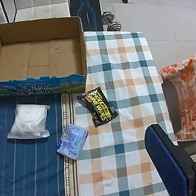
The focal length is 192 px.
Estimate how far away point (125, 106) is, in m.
0.601
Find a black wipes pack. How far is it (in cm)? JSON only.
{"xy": [98, 106], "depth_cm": 58.6}
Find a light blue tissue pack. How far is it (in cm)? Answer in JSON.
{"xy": [71, 138], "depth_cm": 51.8}
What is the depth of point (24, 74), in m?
0.674
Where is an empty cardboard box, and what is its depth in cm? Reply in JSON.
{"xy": [38, 55], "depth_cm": 71.8}
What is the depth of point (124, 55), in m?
0.710
